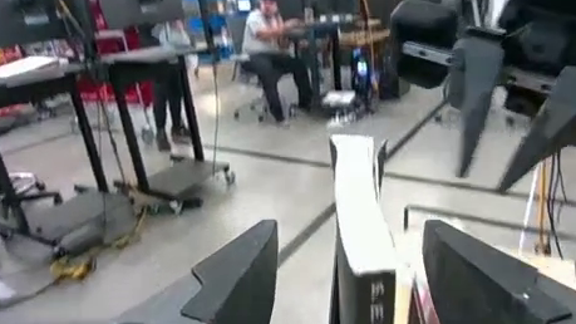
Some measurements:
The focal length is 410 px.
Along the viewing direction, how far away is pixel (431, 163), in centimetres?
283.0 cm
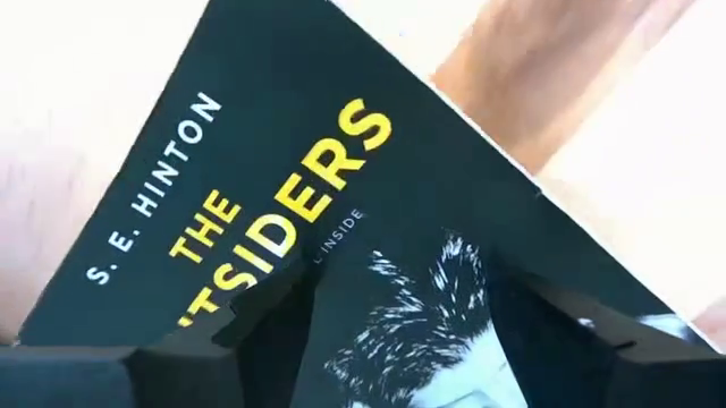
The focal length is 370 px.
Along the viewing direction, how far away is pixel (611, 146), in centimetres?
10.9 cm
